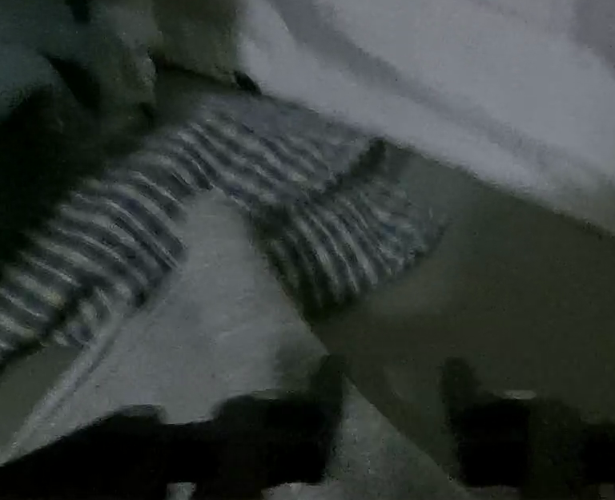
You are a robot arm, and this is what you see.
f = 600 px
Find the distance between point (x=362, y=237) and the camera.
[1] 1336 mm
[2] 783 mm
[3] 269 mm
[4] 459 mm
[3] 269 mm
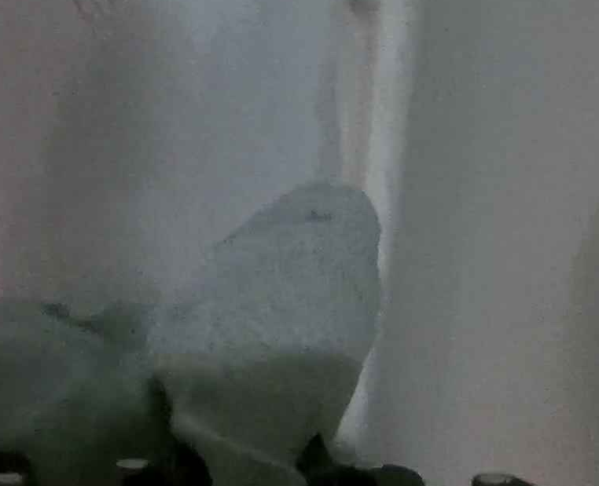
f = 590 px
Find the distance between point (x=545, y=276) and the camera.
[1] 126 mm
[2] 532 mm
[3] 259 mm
[3] 259 mm
